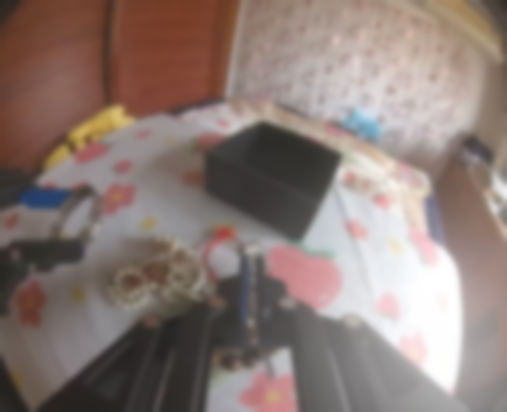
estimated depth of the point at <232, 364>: 10.1 centimeters
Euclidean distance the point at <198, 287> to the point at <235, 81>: 237.8 centimeters
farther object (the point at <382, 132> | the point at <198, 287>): The point at <382, 132>
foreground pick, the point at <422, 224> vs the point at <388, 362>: The point at <388, 362>
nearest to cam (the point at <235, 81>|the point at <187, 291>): The point at <187, 291>
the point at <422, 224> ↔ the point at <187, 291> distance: 101.5 centimeters
